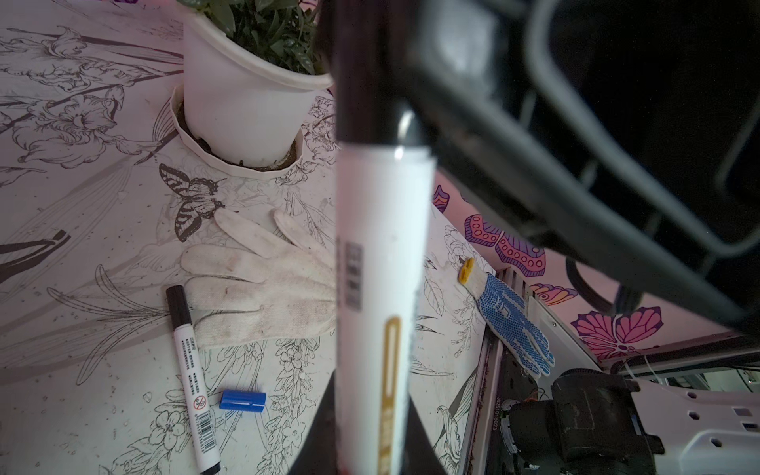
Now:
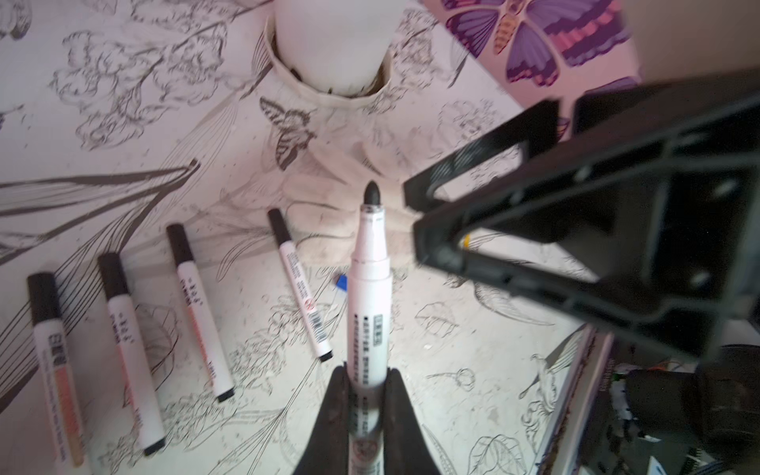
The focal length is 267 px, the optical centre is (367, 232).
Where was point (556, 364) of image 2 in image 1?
[458, 412]
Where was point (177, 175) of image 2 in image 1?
[32, 250]
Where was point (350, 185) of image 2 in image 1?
[260, 255]
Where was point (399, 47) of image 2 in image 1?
[310, 127]
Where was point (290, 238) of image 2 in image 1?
[188, 318]
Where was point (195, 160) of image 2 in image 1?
[62, 232]
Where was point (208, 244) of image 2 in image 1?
[69, 336]
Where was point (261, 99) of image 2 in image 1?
[161, 166]
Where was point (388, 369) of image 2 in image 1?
moved
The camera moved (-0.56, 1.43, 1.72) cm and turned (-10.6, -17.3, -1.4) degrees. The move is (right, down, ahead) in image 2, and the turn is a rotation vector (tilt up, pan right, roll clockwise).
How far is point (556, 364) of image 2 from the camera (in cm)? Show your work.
Match in image 1: (458, 412)
Lens distortion: small, but non-square pixels can throw off triangulation
Depth ≈ 30.6 cm
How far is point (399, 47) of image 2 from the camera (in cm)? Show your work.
Match in image 1: (310, 127)
Lens distortion: small, but non-square pixels can throw off triangulation
Depth ≈ 40.8 cm
